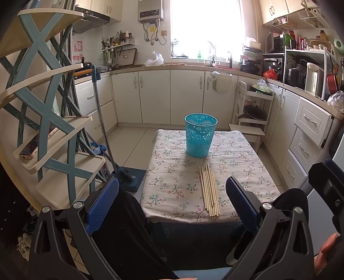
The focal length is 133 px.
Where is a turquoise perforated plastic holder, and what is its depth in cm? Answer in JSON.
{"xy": [200, 135], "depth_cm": 49.7}
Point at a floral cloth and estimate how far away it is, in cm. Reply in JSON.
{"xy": [170, 172], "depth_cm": 49.0}
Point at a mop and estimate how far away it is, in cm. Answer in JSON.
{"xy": [132, 180], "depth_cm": 90.9}
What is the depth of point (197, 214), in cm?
33.6
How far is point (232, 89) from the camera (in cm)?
127.4
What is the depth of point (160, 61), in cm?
143.8
